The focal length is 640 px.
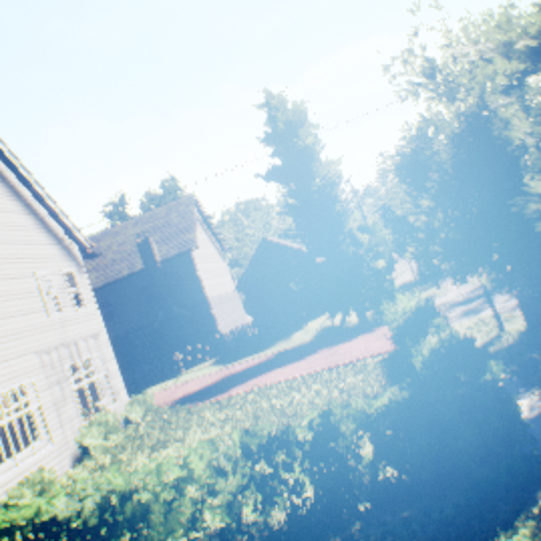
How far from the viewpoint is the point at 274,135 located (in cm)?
3605

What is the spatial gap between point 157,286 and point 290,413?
2577 centimetres

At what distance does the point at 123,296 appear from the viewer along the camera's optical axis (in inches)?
1758

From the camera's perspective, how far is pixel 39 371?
20.6 metres

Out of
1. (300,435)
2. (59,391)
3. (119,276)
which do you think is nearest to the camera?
(300,435)

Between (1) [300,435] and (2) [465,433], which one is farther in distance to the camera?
(1) [300,435]

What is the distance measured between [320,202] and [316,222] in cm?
185

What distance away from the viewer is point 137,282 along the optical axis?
44.5 m

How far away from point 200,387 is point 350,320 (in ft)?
35.5

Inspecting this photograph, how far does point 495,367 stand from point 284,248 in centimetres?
3302

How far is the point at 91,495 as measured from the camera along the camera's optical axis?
11706 mm

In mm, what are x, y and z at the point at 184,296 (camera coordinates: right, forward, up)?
(-5573, 44147, -1338)

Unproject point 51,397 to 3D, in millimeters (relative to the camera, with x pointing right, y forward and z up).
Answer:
(-6472, 20800, -3543)

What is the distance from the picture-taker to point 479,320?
23.1m

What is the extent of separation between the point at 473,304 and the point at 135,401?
47.6 feet

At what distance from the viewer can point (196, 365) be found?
41074 mm

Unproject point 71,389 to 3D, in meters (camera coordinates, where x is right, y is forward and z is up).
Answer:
(-6.28, 22.14, -3.54)

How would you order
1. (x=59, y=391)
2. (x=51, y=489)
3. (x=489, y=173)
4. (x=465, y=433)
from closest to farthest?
1. (x=465, y=433)
2. (x=489, y=173)
3. (x=51, y=489)
4. (x=59, y=391)

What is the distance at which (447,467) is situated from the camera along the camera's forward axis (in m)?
11.0

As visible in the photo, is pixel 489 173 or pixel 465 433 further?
pixel 489 173

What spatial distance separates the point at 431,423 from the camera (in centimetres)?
1074

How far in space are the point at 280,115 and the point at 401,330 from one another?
826 inches

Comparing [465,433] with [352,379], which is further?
[352,379]
